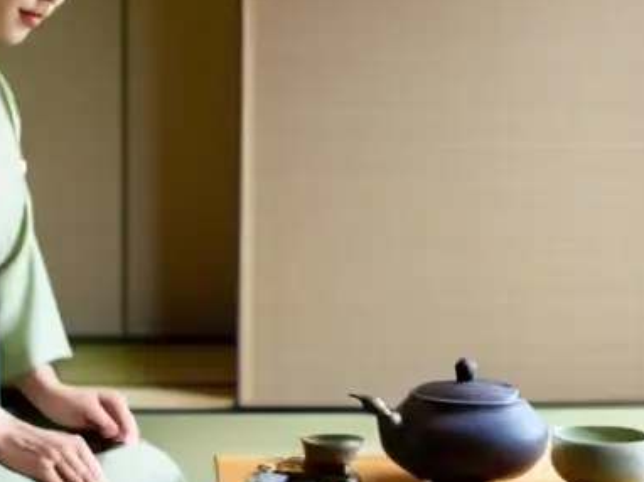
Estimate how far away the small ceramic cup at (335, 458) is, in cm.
243.0
